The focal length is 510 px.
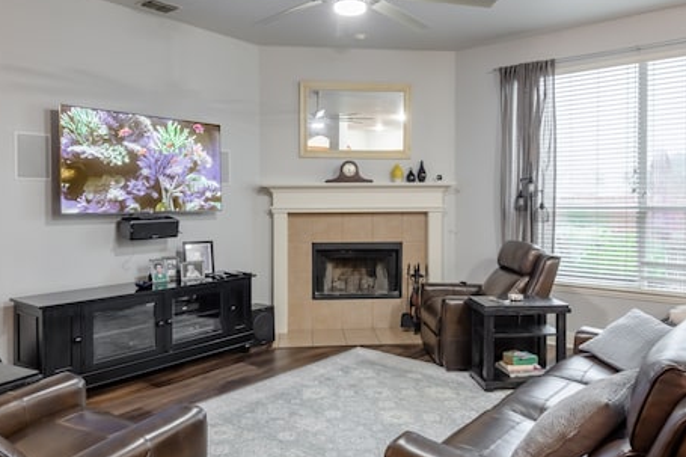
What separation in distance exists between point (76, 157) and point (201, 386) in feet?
6.29

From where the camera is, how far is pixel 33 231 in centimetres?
374

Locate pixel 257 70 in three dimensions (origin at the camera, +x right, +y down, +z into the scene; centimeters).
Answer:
(-90, -166, 528)

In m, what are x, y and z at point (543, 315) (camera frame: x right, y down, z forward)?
(1.54, 0.67, 3.93)

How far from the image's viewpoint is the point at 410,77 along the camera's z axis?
17.7 feet

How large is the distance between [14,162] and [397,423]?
124 inches

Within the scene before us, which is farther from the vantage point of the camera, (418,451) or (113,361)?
(113,361)

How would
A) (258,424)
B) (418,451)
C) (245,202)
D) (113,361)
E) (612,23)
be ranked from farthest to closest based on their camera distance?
(245,202) > (612,23) > (113,361) > (258,424) > (418,451)

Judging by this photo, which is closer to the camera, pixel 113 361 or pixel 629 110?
pixel 113 361

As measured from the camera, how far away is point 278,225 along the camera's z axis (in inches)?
208

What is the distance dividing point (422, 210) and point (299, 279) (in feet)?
4.90

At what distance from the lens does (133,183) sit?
13.7ft

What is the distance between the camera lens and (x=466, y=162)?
5.40m

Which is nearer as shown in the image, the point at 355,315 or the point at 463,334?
the point at 463,334

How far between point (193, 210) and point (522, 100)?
3309 mm

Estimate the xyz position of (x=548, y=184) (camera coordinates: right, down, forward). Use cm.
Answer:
(197, -42, 486)

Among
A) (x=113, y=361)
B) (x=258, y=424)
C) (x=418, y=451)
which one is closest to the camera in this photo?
(x=418, y=451)

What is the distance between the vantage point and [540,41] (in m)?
4.84

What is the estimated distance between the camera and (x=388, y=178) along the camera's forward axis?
17.8 feet

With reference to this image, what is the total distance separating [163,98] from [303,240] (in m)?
1.95

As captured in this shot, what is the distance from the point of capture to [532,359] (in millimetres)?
3715

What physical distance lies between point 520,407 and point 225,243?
3.49 m

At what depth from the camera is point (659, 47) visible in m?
4.20
